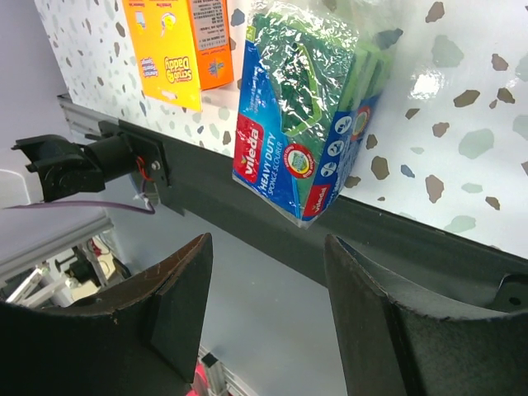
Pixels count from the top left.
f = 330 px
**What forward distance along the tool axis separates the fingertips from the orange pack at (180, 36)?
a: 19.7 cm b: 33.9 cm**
a

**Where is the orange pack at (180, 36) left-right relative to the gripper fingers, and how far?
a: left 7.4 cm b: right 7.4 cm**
a

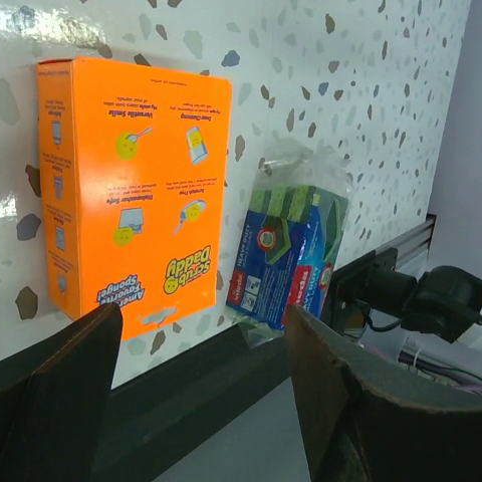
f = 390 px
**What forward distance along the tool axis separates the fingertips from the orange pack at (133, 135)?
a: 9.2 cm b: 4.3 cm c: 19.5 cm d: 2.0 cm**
a

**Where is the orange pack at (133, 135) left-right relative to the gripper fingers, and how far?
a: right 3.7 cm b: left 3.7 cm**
b

